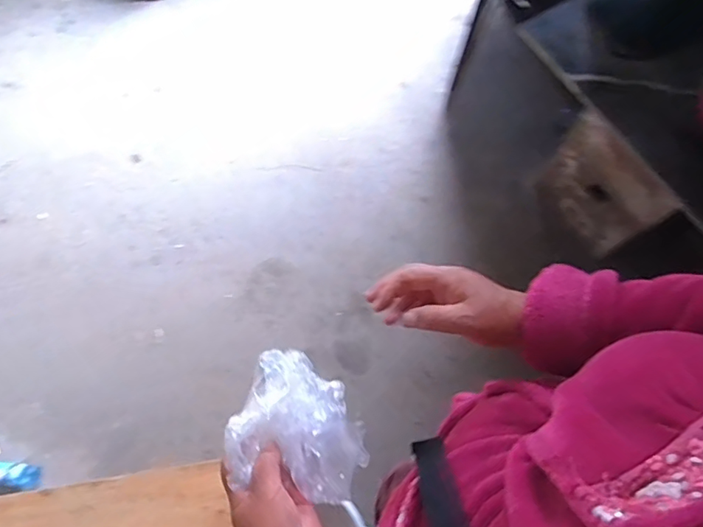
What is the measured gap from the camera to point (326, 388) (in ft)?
1.692

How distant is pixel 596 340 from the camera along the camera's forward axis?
1.387 feet

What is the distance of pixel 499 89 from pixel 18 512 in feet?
4.981

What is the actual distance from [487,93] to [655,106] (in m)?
0.617

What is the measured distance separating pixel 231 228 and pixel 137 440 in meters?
0.640

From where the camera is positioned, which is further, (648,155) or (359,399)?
(359,399)

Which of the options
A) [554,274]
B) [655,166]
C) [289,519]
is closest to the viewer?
[289,519]

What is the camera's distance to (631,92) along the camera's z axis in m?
1.043

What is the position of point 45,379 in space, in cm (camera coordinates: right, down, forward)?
(-81.1, 30.9, 136.8)

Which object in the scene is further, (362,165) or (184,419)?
(362,165)

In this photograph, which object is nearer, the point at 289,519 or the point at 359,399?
the point at 289,519

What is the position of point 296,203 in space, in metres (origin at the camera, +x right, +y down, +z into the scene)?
(-0.165, -0.177, 1.556)

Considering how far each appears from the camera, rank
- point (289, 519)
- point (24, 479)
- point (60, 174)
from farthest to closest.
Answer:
1. point (60, 174)
2. point (24, 479)
3. point (289, 519)

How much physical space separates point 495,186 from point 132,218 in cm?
107.4

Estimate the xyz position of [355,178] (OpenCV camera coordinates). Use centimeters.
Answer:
(1.0, -25.5, 157.2)

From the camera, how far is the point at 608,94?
3.445ft

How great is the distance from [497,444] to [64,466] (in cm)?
127.8

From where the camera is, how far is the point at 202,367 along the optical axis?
139.1cm

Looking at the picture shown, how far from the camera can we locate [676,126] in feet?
3.393

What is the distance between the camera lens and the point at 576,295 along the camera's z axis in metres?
0.453

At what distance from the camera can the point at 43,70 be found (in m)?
1.744

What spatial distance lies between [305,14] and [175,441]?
147.0cm

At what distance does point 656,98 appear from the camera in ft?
3.386
